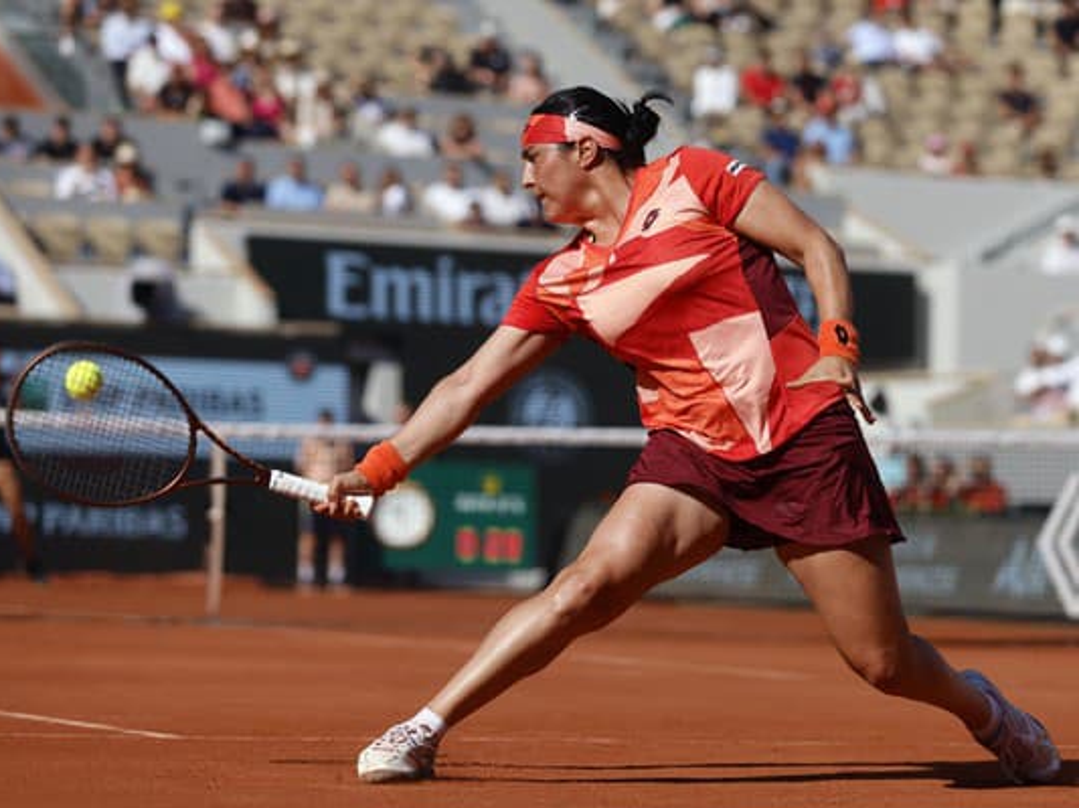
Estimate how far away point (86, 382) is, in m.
8.13
